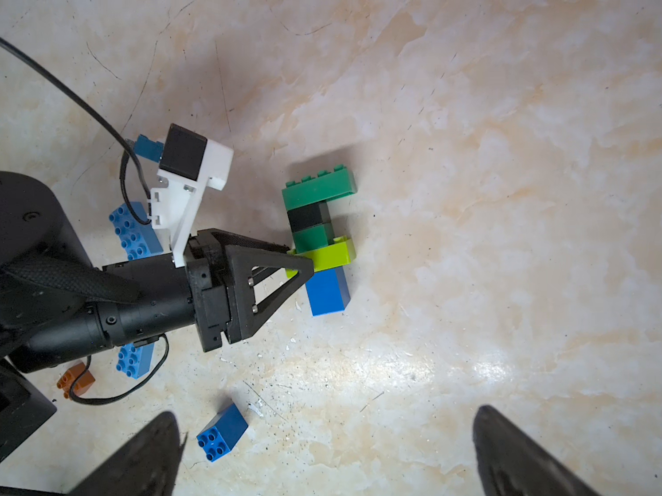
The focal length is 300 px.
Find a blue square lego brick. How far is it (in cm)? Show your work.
Position in the image: (327, 288)
Endpoints: (322, 271), (332, 312)
Size in the image = √((332 - 322)² + (312 - 271)²) = 42 px
Real size ≈ 3.7 cm
Depth = focal length × real size / size in the image = 300 × 3.7 / 42 = 26.4 cm
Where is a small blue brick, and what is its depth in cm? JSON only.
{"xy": [226, 427], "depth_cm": 33.3}
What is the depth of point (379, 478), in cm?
32.0
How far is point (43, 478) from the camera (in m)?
0.476
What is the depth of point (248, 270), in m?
0.230
